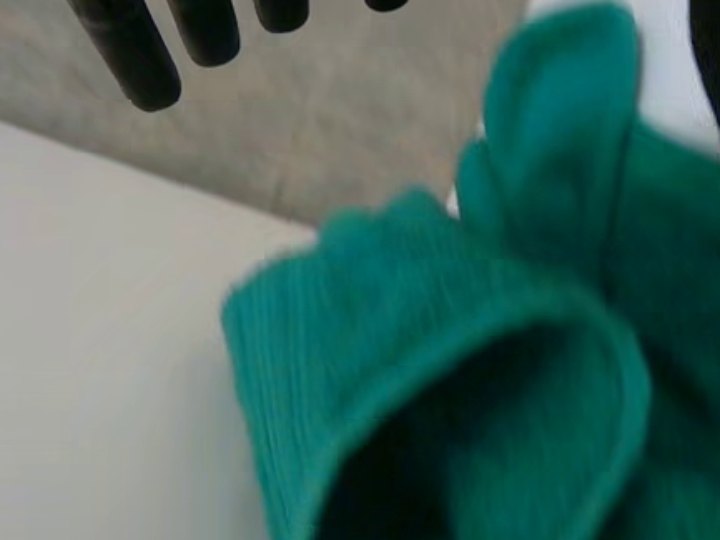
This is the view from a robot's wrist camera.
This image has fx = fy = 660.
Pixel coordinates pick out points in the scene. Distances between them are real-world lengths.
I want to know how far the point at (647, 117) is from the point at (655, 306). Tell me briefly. 9.2 centimeters
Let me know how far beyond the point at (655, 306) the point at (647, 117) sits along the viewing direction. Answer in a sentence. The point at (647, 117) sits 4.8 centimeters further back.
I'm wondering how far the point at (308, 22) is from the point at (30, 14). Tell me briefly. Roughly 20.6 centimeters.
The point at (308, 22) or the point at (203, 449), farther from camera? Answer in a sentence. I think the point at (308, 22).
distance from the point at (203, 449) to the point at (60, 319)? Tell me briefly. Estimated: 12.3 centimeters.
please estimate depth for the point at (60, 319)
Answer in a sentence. Its depth is about 39.7 centimeters.
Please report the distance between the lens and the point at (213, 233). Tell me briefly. 49.0 centimeters from the camera.
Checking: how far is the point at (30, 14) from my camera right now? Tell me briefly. Maybe 49.0 centimeters.
